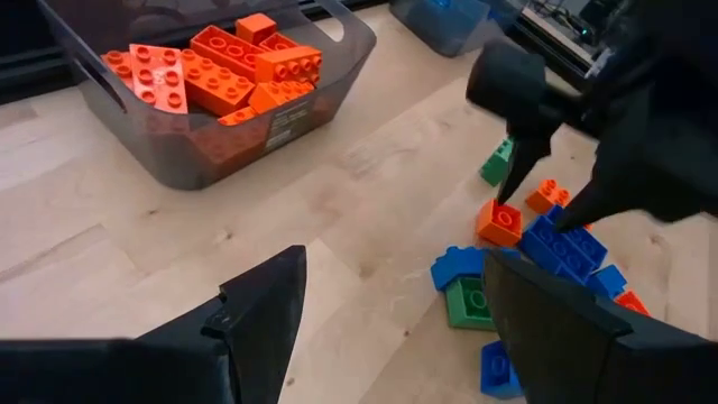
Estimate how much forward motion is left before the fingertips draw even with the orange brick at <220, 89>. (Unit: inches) About 7.9 in
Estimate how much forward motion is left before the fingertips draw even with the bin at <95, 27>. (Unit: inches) About 7.2 in
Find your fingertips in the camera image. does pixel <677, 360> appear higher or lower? Lower
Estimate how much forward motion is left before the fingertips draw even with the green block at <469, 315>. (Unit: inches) About 4.9 in
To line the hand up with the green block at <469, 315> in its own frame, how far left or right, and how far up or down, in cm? 6.7 cm right, then 10.9 cm down
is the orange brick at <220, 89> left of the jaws Yep
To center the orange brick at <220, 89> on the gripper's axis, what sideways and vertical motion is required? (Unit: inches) 4.8 in left, then 1.7 in up
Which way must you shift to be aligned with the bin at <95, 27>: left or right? Left
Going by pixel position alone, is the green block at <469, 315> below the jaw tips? Yep
